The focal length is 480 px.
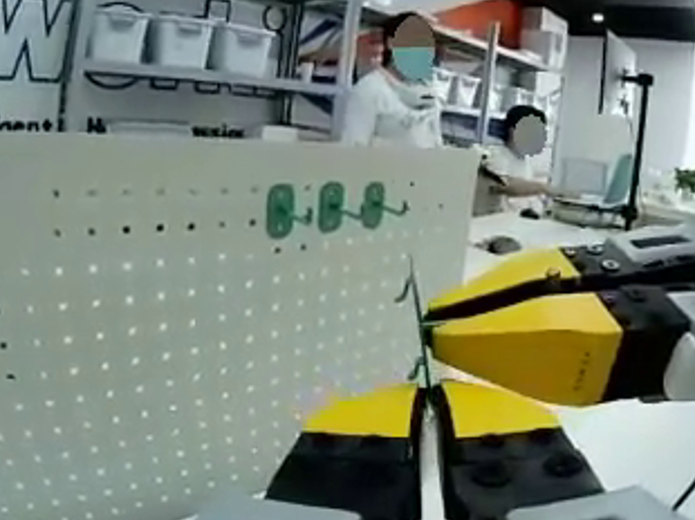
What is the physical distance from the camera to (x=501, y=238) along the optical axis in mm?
1572

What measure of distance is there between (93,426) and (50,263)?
13.7 centimetres

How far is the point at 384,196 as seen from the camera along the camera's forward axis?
451mm

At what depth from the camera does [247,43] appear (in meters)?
2.13

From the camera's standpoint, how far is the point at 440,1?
12.378 feet

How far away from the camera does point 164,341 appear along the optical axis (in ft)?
1.14

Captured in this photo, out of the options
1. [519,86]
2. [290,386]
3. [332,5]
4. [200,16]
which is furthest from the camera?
[519,86]

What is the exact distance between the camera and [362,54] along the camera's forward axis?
3.31 m

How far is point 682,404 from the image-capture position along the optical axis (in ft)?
2.00

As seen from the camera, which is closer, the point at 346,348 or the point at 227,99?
the point at 346,348

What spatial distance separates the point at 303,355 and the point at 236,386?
2.89 inches

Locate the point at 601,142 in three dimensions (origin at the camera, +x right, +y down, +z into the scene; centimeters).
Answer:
(310.0, -135.7, 506.6)

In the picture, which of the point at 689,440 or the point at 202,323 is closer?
the point at 202,323

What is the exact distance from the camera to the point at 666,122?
183.89 inches

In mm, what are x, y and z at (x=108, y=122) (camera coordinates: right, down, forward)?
(-1354, -683, 2324)

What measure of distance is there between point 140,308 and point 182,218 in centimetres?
7.4

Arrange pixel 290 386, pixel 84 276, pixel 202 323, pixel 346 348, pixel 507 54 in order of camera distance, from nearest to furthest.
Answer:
pixel 84 276
pixel 202 323
pixel 290 386
pixel 346 348
pixel 507 54

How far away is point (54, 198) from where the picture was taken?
263mm

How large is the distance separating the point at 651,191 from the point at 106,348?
12.417 feet

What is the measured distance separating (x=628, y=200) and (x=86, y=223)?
7.203 ft

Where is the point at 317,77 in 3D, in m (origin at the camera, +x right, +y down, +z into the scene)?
(-0.214, -1.146, 2.858)

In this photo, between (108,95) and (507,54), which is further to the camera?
(507,54)

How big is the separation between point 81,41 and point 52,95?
69.6cm
